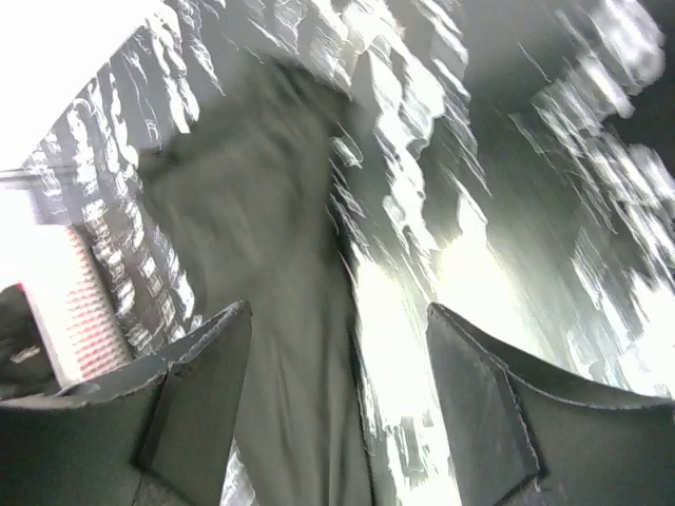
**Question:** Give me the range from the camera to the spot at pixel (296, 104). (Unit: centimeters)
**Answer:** 31.8 centimetres

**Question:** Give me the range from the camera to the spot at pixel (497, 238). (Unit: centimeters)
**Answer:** 25.5 centimetres

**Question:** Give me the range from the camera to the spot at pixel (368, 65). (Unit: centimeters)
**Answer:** 27.5 centimetres

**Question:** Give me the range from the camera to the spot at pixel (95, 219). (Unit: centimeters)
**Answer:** 57.8 centimetres

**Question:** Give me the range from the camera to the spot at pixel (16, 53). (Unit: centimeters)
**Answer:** 42.2 centimetres

